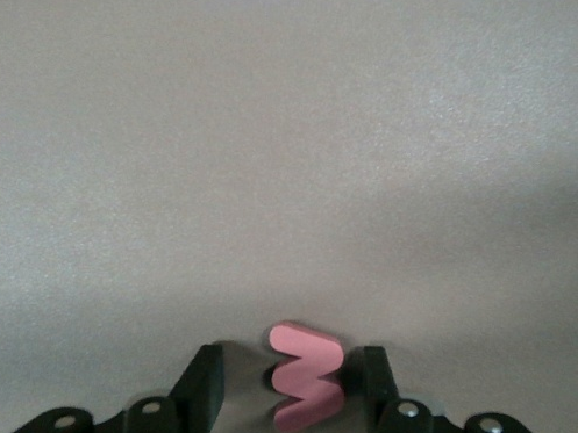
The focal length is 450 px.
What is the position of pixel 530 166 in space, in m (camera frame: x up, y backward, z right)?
(0.018, -0.153, 0.086)

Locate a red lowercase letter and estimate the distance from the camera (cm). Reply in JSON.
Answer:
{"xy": [308, 391], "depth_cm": 14.9}

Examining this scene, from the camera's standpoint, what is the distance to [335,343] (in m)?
0.149

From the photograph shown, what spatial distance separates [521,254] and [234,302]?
0.102m

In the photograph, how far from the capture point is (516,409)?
5.96 inches

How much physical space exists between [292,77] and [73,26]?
79 millimetres

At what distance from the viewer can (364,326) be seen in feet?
0.509

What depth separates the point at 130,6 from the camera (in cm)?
16.2

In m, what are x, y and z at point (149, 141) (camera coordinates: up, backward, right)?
(0.026, -0.161, -0.048)

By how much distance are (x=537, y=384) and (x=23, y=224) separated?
0.188m

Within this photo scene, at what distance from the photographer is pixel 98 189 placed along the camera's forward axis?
161 mm

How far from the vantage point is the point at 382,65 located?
0.513 ft

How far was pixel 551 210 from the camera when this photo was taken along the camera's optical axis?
0.152 meters

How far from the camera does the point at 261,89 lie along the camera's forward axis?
15.8 cm

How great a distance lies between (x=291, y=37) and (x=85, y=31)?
0.073 m
